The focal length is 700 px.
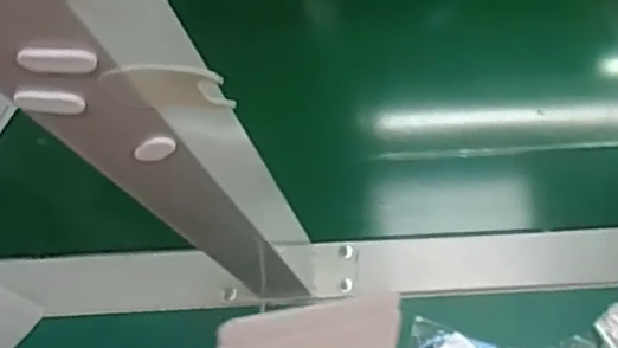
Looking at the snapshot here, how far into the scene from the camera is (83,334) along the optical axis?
0.555 metres

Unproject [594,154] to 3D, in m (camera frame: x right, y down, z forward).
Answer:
(0.692, -0.046, 1.627)

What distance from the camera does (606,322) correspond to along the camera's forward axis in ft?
1.615

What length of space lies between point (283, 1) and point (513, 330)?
0.484m

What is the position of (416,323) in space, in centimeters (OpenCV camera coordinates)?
(7.9, 10.4, 51.3)

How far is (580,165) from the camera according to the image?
5.460ft

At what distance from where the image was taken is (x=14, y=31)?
17.7cm

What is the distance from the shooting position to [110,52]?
18.6 cm

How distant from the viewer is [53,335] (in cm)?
55.5

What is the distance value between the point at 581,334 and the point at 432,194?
128.1cm

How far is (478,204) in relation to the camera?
5.761 feet

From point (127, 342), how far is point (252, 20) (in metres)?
0.423

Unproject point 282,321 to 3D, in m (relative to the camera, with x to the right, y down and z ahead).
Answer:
(-0.008, 0.055, 0.282)

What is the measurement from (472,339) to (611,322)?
0.326 ft

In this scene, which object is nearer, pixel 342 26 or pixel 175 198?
pixel 175 198

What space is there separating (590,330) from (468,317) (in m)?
0.086

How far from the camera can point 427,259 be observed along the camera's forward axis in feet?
1.809

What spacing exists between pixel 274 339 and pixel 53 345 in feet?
1.036

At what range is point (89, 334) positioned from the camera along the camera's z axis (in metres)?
0.554
